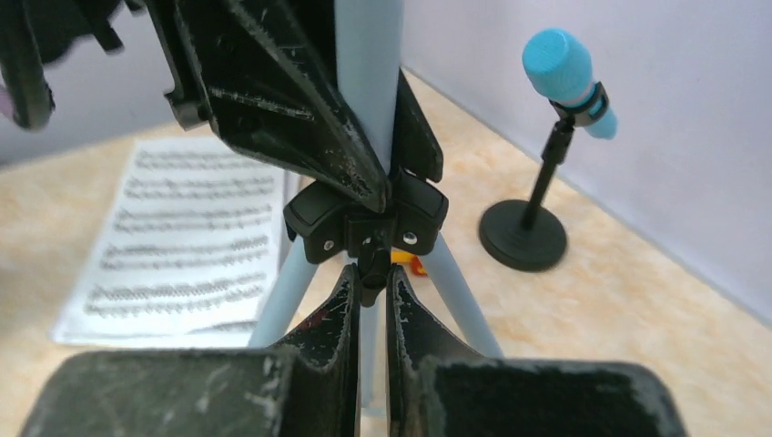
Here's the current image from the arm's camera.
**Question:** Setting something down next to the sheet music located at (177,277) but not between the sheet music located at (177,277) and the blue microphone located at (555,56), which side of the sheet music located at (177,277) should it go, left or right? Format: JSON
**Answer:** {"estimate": "left"}

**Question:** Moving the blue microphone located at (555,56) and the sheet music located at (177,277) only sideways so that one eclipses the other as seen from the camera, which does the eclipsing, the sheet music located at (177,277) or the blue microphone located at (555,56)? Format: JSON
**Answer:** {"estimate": "the blue microphone"}

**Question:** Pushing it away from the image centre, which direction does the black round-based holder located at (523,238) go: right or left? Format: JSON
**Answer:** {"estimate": "right"}

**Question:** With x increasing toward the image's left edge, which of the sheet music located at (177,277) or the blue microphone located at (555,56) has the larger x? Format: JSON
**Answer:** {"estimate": "the sheet music"}

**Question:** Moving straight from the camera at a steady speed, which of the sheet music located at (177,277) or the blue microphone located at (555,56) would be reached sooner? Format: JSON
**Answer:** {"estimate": "the blue microphone"}

